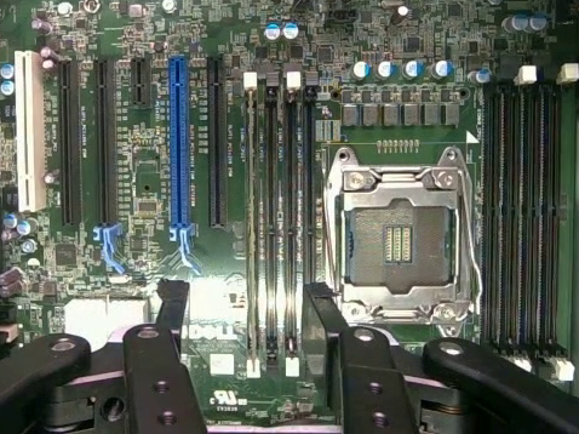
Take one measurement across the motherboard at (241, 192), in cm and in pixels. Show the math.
Real size: about 30.3 cm
Opposite edges: (6, 215), (568, 162)
Apparent size = sqrt((568 - 6)^2 + (215 - 162)^2) = 564 px
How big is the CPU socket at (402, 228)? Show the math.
Real size: about 8.4 cm
Opposite edges: (402, 167), (403, 323)
Apparent size = sqrt((403 - 402)^2 + (323 - 167)^2) = 156 px
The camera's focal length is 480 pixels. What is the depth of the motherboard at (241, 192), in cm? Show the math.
Distance from the camera = focal length * real size / apparent size = 480 * 30.3 / 564 = 25.8 cm
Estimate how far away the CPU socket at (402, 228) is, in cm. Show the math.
Distance from the camera = focal length * real size / apparent size = 480 * 8.4 / 156 = 25.8 cm
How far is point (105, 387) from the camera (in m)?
0.089
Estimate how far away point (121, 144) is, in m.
0.265
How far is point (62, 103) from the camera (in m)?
0.258
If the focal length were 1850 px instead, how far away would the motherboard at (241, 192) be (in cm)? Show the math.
Distance from the camera = focal length * real size / apparent size = 1850 * 30.3 / 564 = 99.4 cm
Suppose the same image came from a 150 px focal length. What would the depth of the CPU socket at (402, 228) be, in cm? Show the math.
Distance from the camera = focal length * real size / apparent size = 150 * 8.4 / 156 = 8.1 cm
